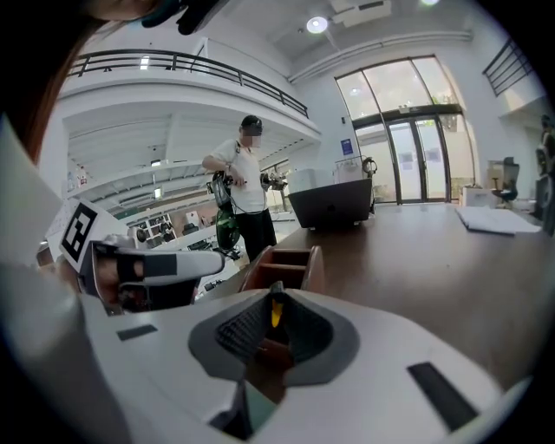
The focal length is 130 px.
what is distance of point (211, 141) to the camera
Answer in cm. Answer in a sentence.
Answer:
The range from the camera to point (211, 141) is 249.3cm.
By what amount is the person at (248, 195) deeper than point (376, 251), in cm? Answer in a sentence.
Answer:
Seen from the camera, the person at (248, 195) lies further off than point (376, 251) by about 60.4cm.
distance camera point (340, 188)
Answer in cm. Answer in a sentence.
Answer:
The range from the camera to point (340, 188) is 40.7cm.
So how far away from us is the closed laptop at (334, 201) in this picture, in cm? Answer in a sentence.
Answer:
The range from the camera to the closed laptop at (334, 201) is 45.6cm.
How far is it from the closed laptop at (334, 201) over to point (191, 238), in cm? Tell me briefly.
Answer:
Straight-line distance, the closed laptop at (334, 201) to point (191, 238): 177.5cm.
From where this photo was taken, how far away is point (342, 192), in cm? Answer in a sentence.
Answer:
Along the camera's viewing axis, point (342, 192) is 41.6cm out.
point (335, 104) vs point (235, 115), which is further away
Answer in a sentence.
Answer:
Comparing point (235, 115) and point (335, 104), the more distant object is point (335, 104).
